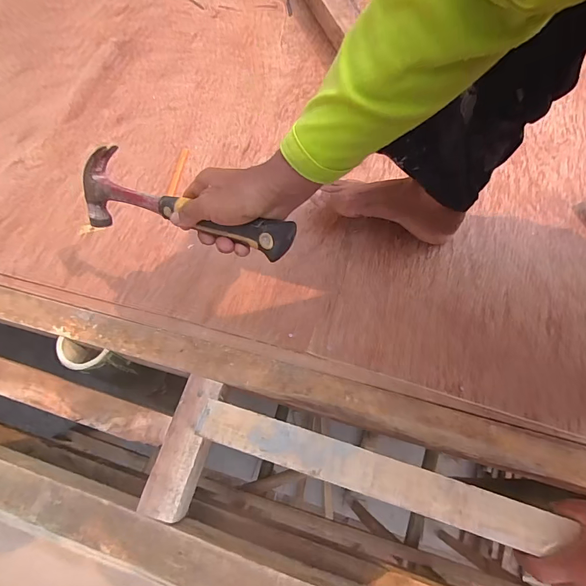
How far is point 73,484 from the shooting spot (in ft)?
1.62

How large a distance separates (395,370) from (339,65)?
367 mm

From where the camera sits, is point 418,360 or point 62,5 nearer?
point 418,360

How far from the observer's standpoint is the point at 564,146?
64.3 cm

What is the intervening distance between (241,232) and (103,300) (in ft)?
1.02

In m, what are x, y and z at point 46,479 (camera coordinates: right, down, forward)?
(-0.314, 0.238, 0.489)

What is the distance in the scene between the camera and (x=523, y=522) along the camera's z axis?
0.40m

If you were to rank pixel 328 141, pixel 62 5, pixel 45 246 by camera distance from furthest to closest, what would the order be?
pixel 62 5, pixel 45 246, pixel 328 141

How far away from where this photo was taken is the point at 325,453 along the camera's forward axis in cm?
42.8

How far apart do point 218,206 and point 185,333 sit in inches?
10.25

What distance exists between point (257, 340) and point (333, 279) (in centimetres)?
14.0

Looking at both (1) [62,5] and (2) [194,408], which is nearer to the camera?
(2) [194,408]

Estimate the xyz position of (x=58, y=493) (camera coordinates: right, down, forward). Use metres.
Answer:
(-0.292, 0.250, 0.478)

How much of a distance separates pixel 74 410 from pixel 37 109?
578 millimetres

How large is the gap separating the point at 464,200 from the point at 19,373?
2.149 ft

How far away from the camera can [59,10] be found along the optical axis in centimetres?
87.1

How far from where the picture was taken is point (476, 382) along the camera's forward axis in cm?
49.9

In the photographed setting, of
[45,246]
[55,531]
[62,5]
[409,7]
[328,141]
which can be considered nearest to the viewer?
[409,7]

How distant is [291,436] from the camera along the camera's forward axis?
1.443 ft

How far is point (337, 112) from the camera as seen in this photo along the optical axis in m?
0.29

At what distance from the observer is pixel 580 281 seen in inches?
21.53

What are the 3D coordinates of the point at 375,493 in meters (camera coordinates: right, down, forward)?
(0.088, 0.215, 0.412)

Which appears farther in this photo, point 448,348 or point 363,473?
point 448,348
